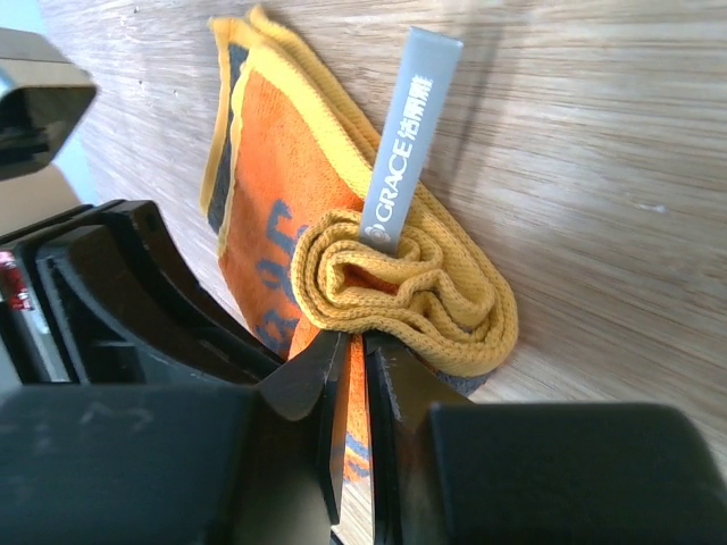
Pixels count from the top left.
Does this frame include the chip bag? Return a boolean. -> False
Distance of pixel (283, 404) from the lens, in cm? -> The camera is 7.5 cm from pixel (283, 404).
How far would I have to move to get from pixel (328, 256) to the yellow-edged coil @ (398, 285) in a straight line, in cm? -> Close to 2.1 cm.
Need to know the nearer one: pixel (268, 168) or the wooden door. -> I'd need a view that shows the wooden door, and this one doesn't.
